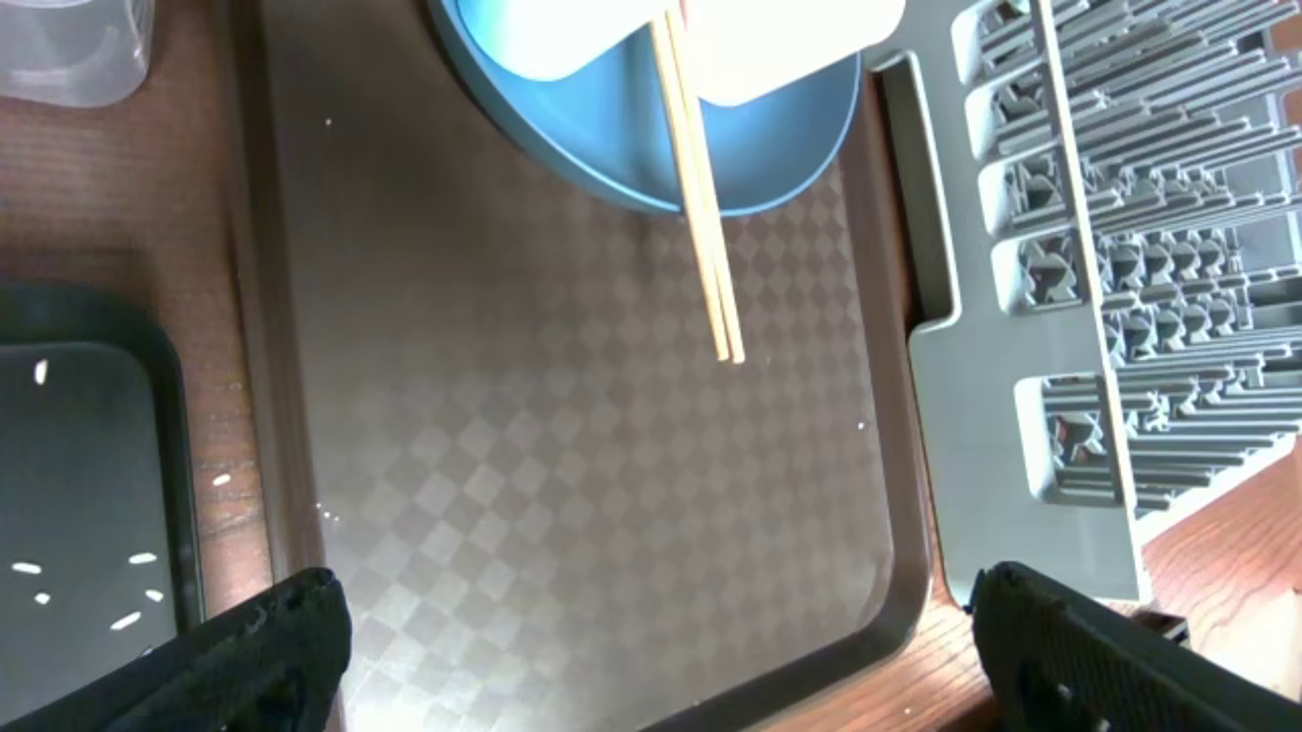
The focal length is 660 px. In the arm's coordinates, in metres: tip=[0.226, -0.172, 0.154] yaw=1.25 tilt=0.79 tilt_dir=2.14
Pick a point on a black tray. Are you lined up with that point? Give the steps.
Black tray: at (96, 505)
Spot straight below the gripper: (403, 512)
Error right in the picture: about -0.084 m
Error up in the picture: about 0.006 m
Picture right, in the arm's axes = (cos(yaw), sin(yaw)) = (cos(1.25), sin(1.25)) = (0.315, 0.949)
Picture up, in the arm's axes = (-sin(yaw), cos(yaw)) = (-0.949, 0.315)
Move = error right * picture right + error up * picture up = -0.084 * (0.315, 0.949) + 0.006 * (-0.949, 0.315) = (-0.032, -0.078) m
Target = tip + move = (0.226, -0.172) + (-0.032, -0.078) = (0.194, -0.250) m
Length of the move = sqrt((-0.032)^2 + (-0.078)^2) = 0.084 m
Lined up (within 0.02 m)? 0.084 >= 0.02, so no
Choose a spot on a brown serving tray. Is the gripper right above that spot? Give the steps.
Brown serving tray: at (607, 515)
Spot straight below the gripper: (403, 512)
Error right in the picture: about 0.080 m
Error up in the picture: about -0.003 m
Picture right, in the arm's axes = (cos(yaw), sin(yaw)) = (cos(1.25), sin(1.25)) = (0.315, 0.949)
Picture up, in the arm's axes = (-sin(yaw), cos(yaw)) = (-0.949, 0.315)
Move = error right * picture right + error up * picture up = 0.080 * (0.315, 0.949) + (-0.003) * (-0.949, 0.315) = (0.028, 0.075) m
Target = tip + move = (0.226, -0.172) + (0.028, 0.075) = (0.254, -0.097) m
Length of the move = sqrt(0.028^2 + 0.075^2) = 0.080 m
Lined up (within 0.02 m)? 0.080 >= 0.02, so no
